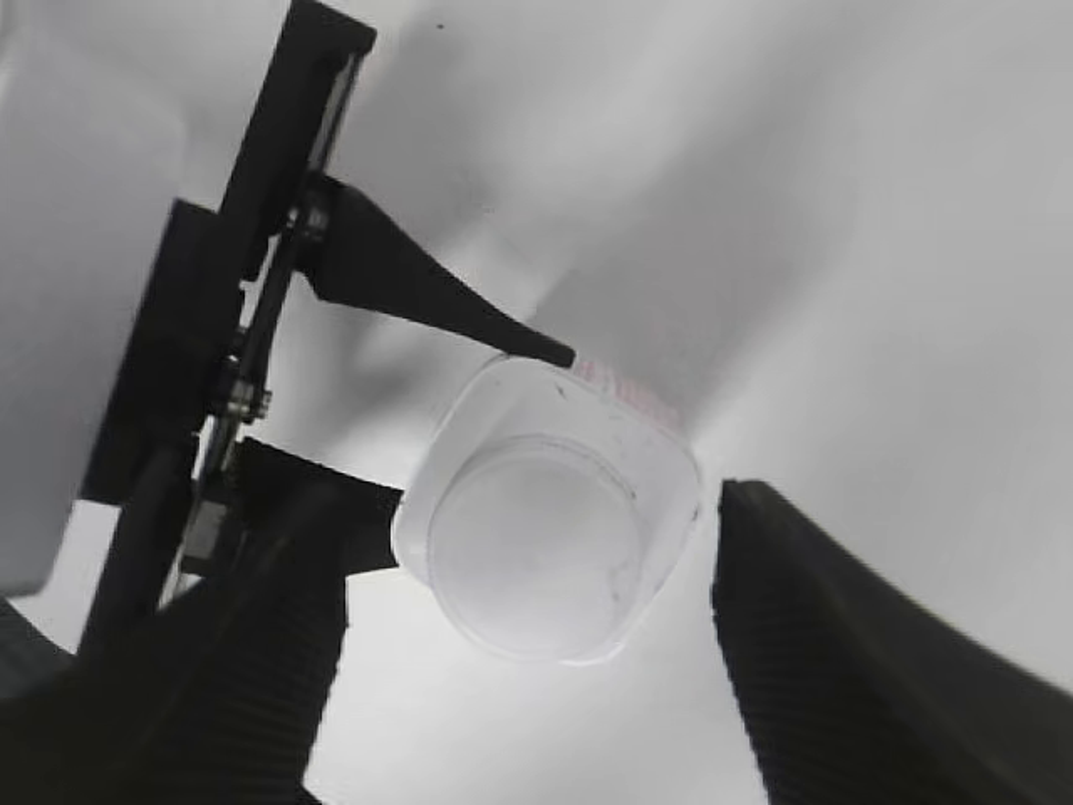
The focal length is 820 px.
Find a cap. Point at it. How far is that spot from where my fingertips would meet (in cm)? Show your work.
Where the fingertips would meet: pixel (532, 545), depth ≈ 12.1 cm
Cap: pixel (533, 544), depth ≈ 14.9 cm
Forward = object depth − fingertip depth = 14.9 − 12.1 = 2.8 cm
Right of the fingertips ≈ 0.0 cm
Down from the fingertips ≈ 0.6 cm
Straight-line distance = √(forward² + right² + down²) = √(2.8² + 0.0² + 0.6²) = 2.9 cm
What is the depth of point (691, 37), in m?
0.26
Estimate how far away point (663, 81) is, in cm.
26.2
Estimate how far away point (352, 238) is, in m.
0.18
